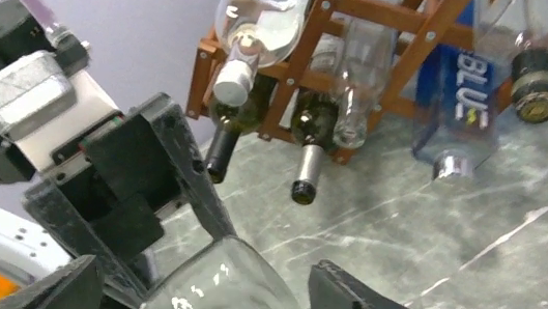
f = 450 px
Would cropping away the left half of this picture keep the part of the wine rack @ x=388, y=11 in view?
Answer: yes
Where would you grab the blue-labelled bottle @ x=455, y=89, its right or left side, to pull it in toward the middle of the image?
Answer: left
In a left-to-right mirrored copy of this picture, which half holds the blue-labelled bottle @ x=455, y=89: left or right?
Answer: left
